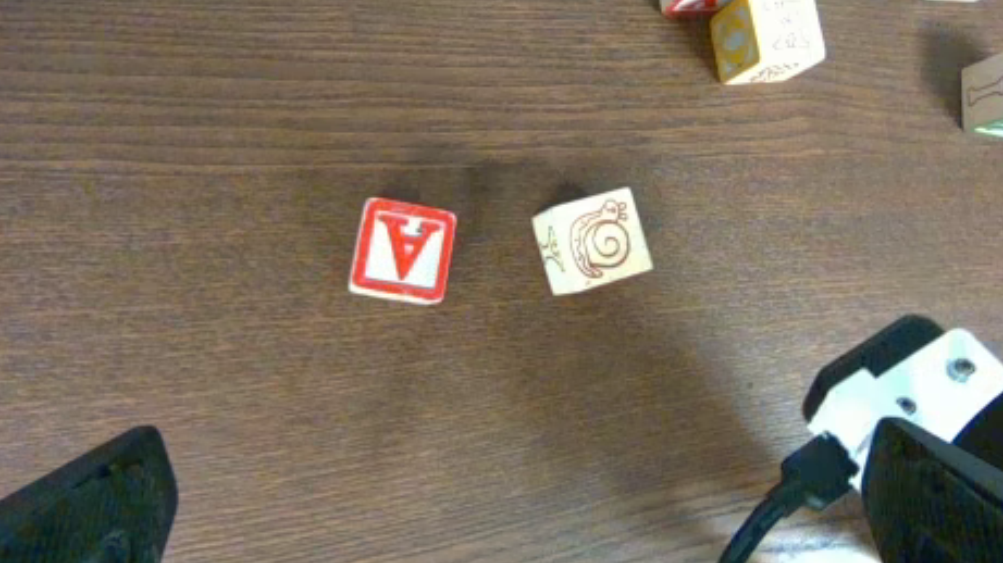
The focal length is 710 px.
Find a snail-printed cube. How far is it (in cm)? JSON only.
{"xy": [592, 244], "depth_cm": 24.4}
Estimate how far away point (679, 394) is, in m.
0.28
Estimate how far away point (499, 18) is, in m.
0.28
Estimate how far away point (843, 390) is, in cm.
18.8
